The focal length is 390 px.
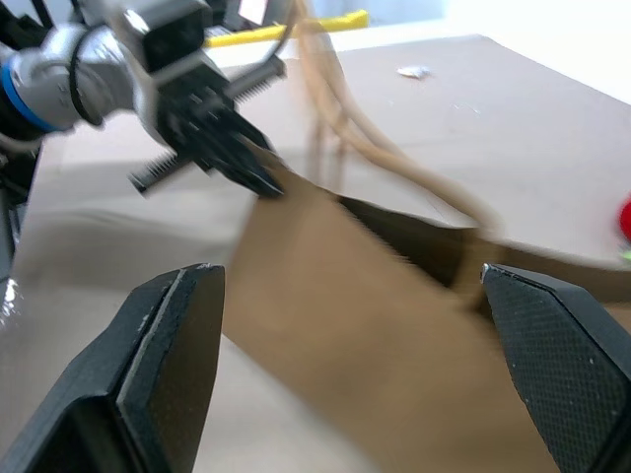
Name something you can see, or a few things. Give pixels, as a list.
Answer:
- bag (345, 296)

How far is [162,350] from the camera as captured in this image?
0.062m

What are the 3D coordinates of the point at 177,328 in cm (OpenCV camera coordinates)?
(-2.3, 1.6, 6.6)

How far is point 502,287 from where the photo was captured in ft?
0.308

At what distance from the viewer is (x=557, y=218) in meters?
0.339

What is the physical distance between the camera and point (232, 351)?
0.791 feet

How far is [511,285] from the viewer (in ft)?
0.293

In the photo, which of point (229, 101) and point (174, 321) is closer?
point (174, 321)

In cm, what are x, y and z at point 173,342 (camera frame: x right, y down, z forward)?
(-2.3, 1.8, 6.4)

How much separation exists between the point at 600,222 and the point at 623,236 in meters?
0.021

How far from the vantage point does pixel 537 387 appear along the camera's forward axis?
7.9 centimetres

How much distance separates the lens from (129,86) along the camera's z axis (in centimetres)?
27.2

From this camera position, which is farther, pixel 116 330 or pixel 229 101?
pixel 229 101

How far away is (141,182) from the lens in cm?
28.3

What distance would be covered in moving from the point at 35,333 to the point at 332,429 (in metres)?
0.215

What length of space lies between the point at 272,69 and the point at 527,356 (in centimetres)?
26.1

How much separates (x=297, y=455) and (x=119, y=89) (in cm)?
26.7
